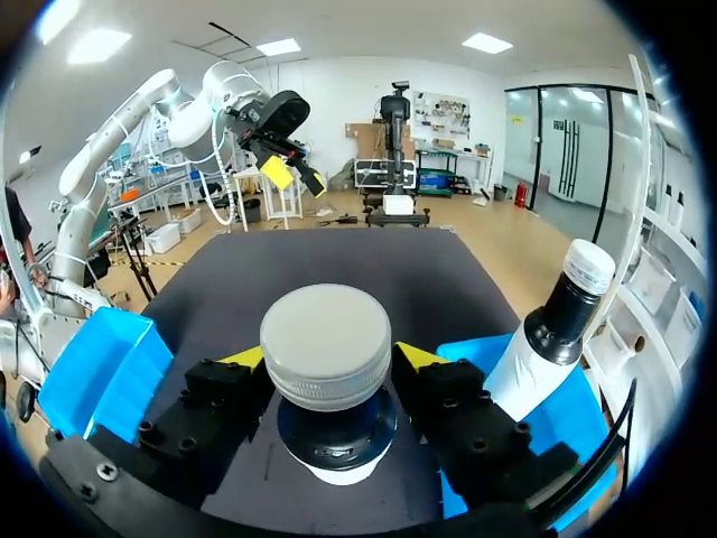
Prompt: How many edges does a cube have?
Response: 12

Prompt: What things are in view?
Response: Bottles, blue bins, a dark table, robot arm, grippers, shelves, glass doors

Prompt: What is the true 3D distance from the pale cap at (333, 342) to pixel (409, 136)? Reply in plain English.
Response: About 13.0 ft, straight-line.

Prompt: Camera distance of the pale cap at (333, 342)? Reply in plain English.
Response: I'd estimate 0.2 ft.

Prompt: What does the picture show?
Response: A gripper holds a white-capped bottle over a dark table in a robotics lab, with blue bins on either side and a white robot arm at the left.

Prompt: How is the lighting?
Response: Bright, from ceiling lights

